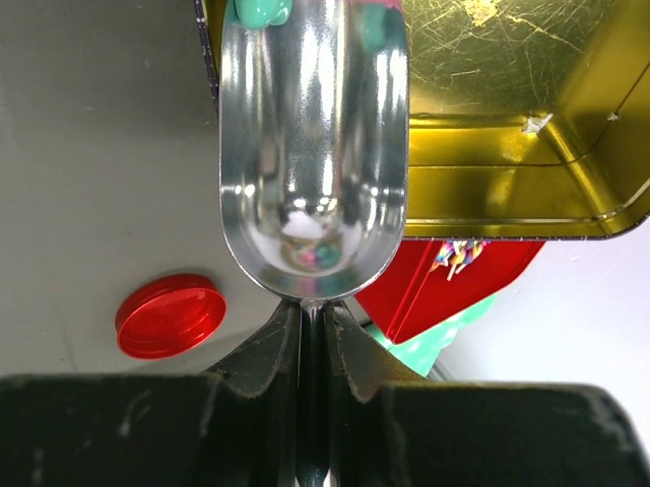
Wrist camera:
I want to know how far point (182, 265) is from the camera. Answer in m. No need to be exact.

Roughly 0.23 metres.

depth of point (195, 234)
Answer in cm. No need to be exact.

I'd say 22 centimetres.

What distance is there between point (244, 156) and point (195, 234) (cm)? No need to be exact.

My estimate is 13 centimetres.

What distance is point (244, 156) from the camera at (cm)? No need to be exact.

10 centimetres or so.

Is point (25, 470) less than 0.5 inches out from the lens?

No

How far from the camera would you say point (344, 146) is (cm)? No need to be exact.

About 10 centimetres from the camera.

